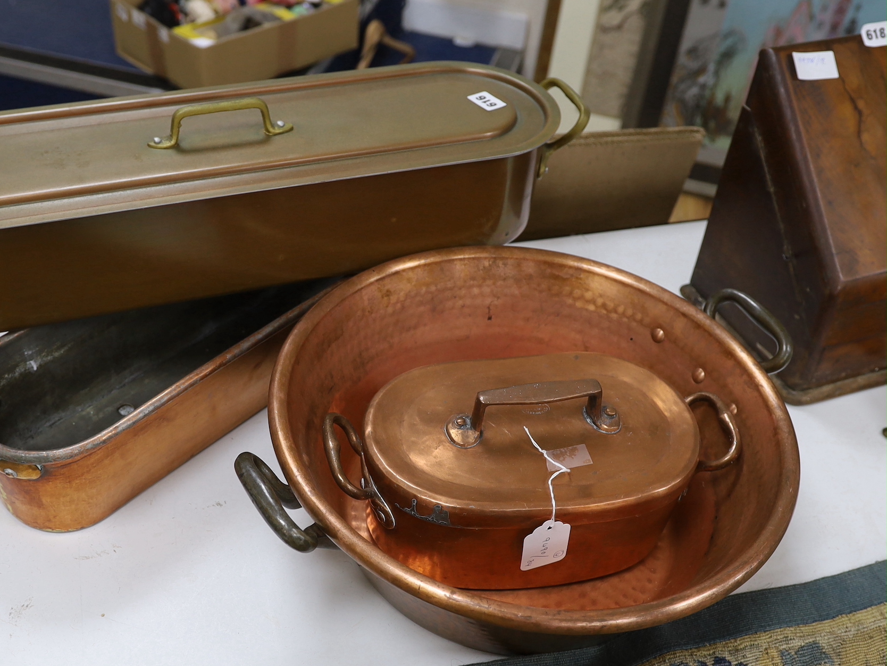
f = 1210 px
Question: distance from camera to the white string tie in centimeters? Digits only.
Answer: 87.9

Question: Give me the longest visible dimension of the copper lid handle at 534,395. Give it in centimeters. Digits only.
Answer: 12.3

Question: Give me the range from the camera to the oval copper lid at 200,161. Give it in centimeters. Digits only.
Answer: 95.0

